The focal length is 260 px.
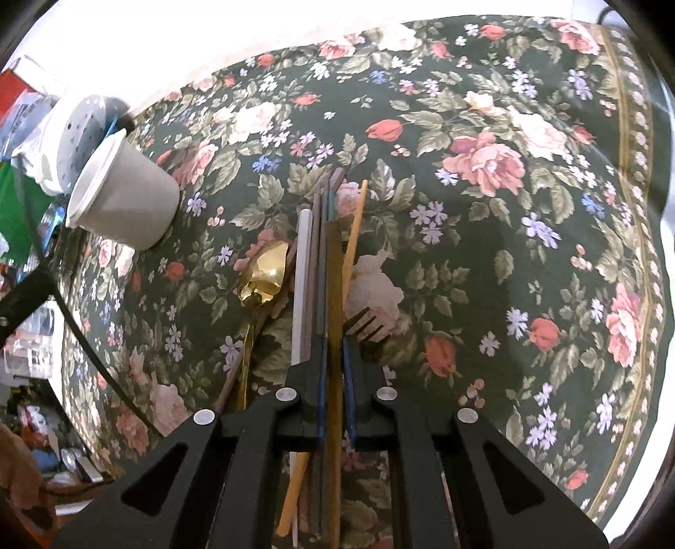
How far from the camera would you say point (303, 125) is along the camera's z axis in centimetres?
19.0

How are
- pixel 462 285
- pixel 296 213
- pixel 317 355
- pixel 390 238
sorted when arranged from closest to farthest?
pixel 317 355
pixel 462 285
pixel 390 238
pixel 296 213

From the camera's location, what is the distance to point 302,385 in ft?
0.272

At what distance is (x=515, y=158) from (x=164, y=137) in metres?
0.398

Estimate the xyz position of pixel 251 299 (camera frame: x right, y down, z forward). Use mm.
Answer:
(-50, 13, 160)

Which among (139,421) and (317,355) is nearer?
(317,355)

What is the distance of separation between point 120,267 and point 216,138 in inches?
6.95

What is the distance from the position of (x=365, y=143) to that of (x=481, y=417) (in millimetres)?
176

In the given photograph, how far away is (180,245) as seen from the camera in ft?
0.640

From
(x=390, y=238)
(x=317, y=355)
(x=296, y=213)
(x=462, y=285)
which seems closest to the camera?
(x=317, y=355)

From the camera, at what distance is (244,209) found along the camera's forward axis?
0.601 feet

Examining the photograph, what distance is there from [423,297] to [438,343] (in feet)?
0.082

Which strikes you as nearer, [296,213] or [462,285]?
[462,285]

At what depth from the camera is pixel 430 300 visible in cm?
12.6

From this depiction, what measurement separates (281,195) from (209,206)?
6.8cm

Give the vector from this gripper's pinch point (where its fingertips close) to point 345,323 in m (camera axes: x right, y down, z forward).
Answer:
(0.007, -0.013, 0.007)

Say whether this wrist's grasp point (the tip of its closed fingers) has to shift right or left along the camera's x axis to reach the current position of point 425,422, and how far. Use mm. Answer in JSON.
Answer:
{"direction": "right", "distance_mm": 27}

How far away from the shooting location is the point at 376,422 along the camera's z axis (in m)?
0.070

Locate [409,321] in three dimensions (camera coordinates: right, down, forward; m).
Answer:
(0.041, 0.021, 0.127)

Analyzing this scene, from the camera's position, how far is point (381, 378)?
8.8 cm

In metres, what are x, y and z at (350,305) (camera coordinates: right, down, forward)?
(0.011, 0.015, 0.143)

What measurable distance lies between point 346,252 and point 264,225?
0.067m

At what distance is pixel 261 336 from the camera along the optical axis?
15.5 centimetres

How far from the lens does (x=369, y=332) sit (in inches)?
5.25

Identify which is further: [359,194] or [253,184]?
[253,184]

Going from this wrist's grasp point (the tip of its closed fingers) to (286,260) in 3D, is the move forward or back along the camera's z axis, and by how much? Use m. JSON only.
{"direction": "forward", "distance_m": 0.033}

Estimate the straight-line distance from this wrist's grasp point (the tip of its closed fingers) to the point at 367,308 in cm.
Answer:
2.9
